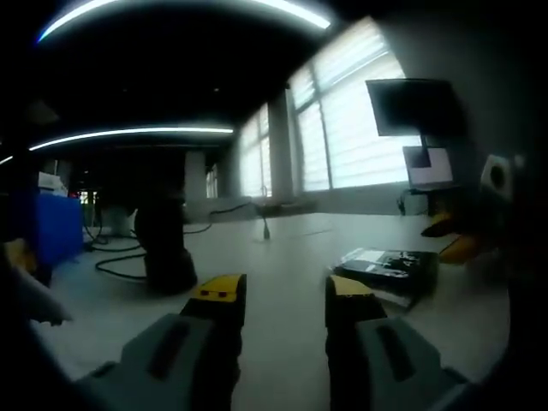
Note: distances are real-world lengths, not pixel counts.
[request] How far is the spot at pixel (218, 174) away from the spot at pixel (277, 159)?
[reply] 2.81 meters
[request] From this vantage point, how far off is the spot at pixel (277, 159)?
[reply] 3.05 meters
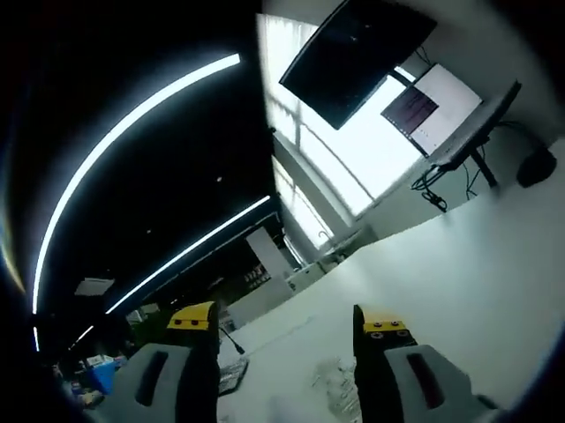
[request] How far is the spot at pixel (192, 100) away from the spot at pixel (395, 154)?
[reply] 2.07 meters
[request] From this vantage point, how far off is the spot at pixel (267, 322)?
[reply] 0.72 meters
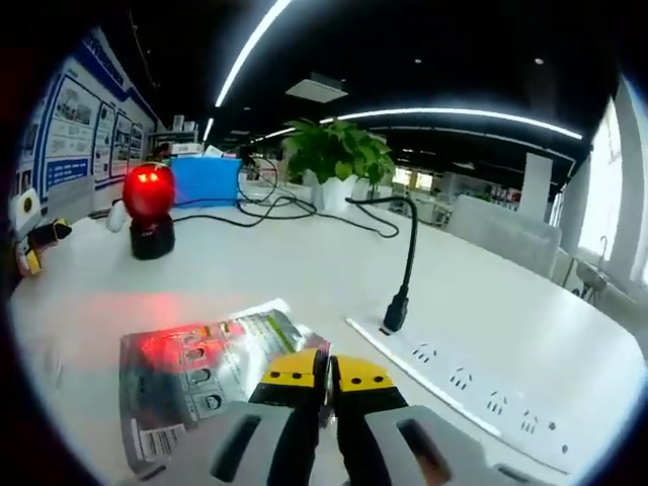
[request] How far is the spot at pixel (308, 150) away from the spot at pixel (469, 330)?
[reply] 0.58 meters
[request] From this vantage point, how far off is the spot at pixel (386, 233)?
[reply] 0.55 meters
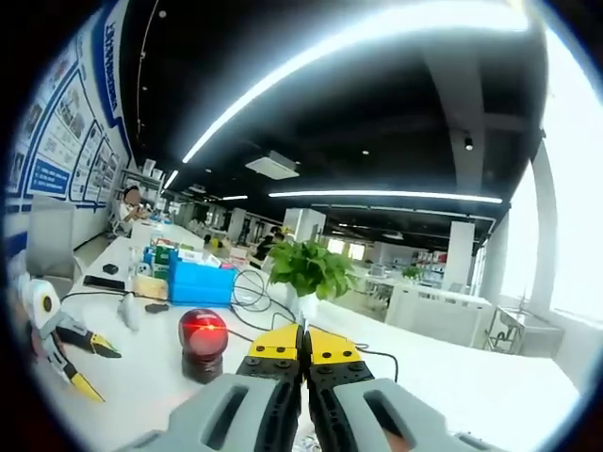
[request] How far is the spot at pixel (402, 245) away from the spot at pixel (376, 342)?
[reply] 4.70 meters
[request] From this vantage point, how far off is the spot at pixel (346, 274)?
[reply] 0.75 meters
